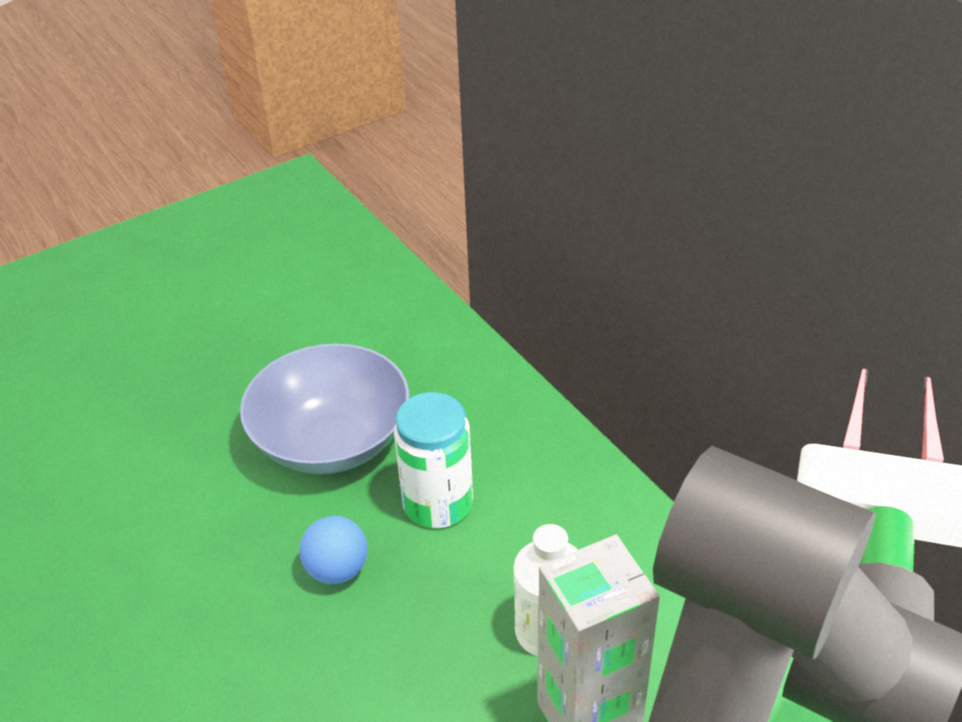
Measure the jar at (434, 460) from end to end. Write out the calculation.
Actual size ≈ 14.4 cm
Edge pixels: (428, 393), (440, 526)
Apparent size = sqrt((440 - 428)^2 + (526 - 393)^2) = 134 px
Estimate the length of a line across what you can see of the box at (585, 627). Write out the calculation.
Actual size ≈ 10.0 cm
Edge pixels: (537, 627), (655, 628)
Apparent size = sqrt((655 - 537)^2 + (628 - 627)^2) = 118 px
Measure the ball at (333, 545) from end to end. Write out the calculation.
Actual size ≈ 6.4 cm
Edge pixels: (333, 517), (333, 583)
Apparent size = 583 - 517 = 66 px
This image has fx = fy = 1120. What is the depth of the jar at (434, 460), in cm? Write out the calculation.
Depth = focal length * actual size / apparent size = 1120 * 14.4 / 134 = 120.4 cm
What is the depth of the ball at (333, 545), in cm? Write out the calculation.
Depth = focal length * actual size / apparent size = 1120 * 6.4 / 66 = 108.6 cm
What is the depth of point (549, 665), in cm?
94.7
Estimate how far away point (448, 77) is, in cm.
363.2
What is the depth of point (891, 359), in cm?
123.6
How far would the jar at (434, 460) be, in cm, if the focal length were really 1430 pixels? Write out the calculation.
Depth = focal length * actual size / apparent size = 1430 * 14.4 / 134 = 153.7 cm
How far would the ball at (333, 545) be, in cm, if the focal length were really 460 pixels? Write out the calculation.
Depth = focal length * actual size / apparent size = 460 * 6.4 / 66 = 44.6 cm
